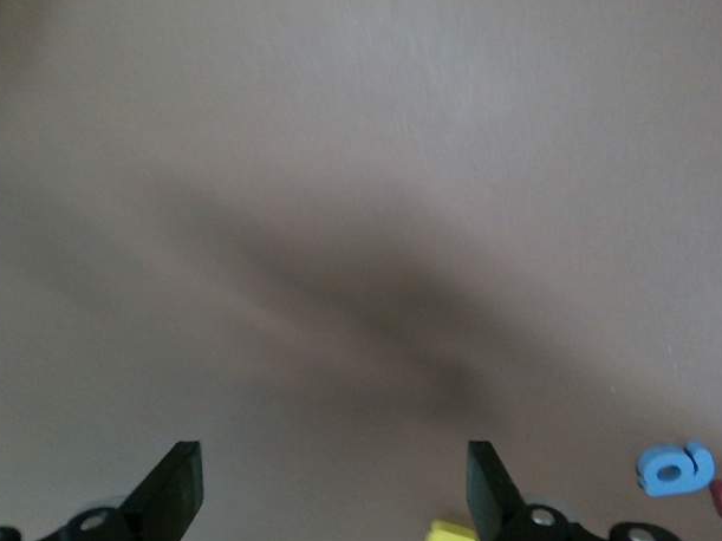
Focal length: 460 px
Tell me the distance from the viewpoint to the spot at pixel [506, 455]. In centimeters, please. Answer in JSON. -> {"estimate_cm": 23.2}
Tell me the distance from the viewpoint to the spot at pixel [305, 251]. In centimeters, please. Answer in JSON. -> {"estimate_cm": 21.6}
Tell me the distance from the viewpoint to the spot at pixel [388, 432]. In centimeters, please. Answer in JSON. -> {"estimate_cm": 23.5}
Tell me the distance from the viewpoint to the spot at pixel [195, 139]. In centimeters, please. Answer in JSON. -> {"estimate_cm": 20.9}
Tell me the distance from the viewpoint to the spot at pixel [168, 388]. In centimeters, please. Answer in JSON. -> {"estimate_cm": 23.9}
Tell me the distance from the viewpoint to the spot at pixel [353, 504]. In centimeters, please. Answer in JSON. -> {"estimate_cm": 24.7}
